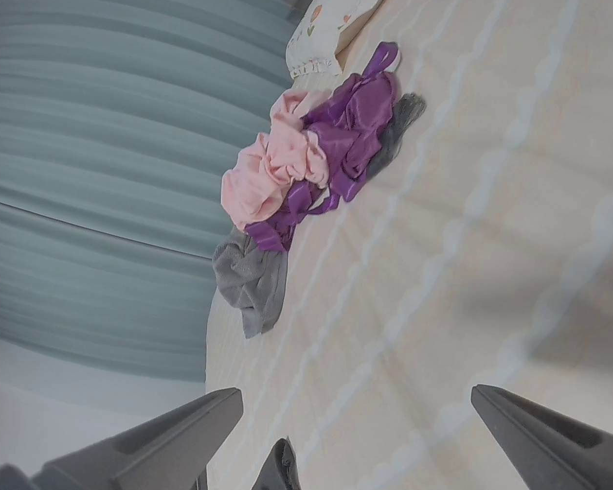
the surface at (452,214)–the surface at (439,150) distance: 60 mm.
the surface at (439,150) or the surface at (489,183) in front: The surface at (489,183).
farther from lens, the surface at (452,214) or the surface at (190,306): The surface at (190,306).
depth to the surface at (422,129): 200 mm.
